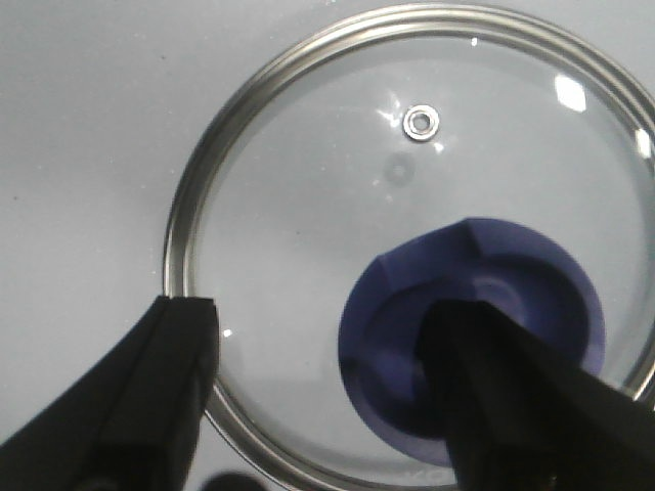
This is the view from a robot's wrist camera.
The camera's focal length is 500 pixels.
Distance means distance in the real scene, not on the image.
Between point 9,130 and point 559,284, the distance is 165 millimeters.
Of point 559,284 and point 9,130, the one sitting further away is point 9,130.
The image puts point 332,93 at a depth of 157 millimeters.
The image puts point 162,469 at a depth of 73 millimeters.
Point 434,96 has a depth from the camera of 157 millimeters.
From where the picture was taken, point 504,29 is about 153 millimeters away.
